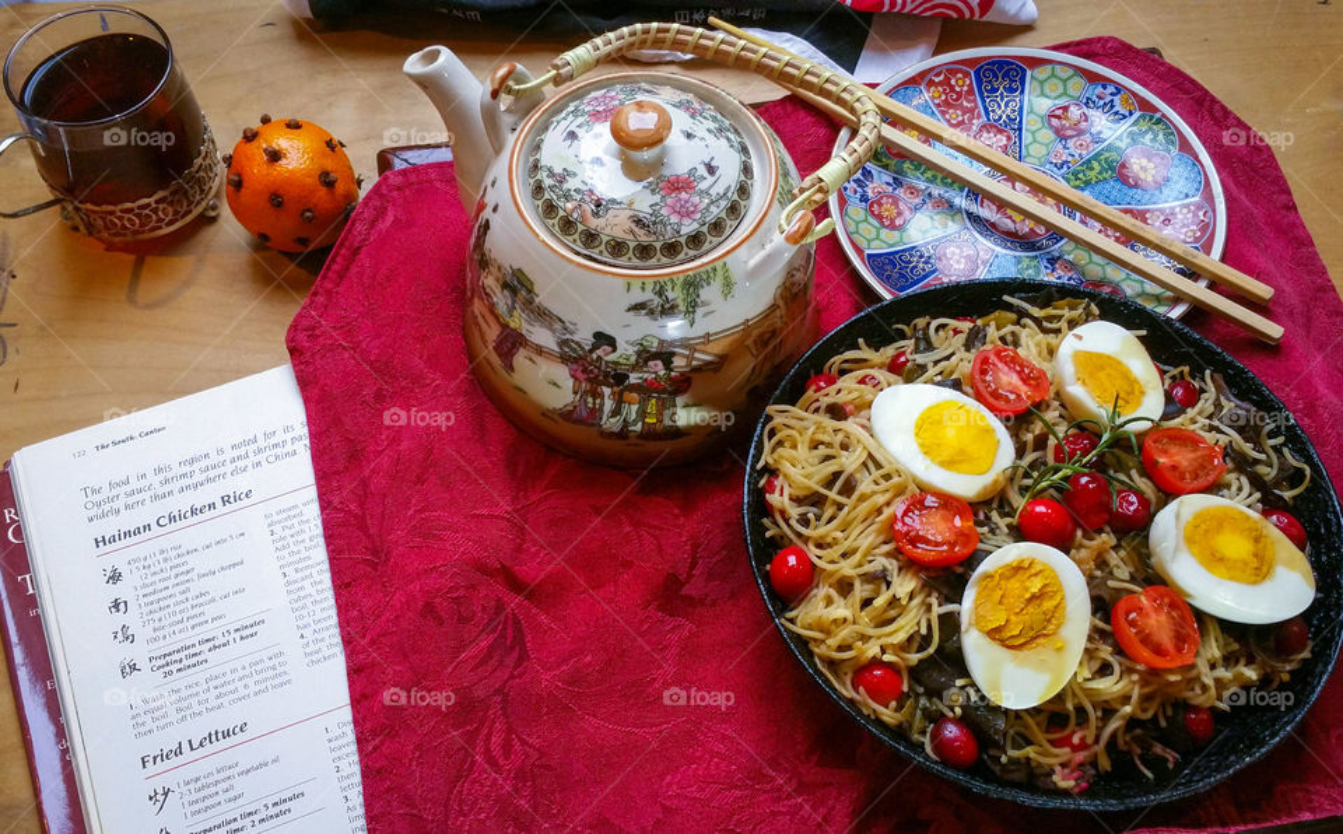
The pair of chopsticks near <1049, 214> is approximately 0.7 in in width.
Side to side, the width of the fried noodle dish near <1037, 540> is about 7.3 in.
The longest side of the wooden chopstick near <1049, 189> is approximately 9.5 in.
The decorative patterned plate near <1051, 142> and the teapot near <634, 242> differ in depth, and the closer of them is the teapot.
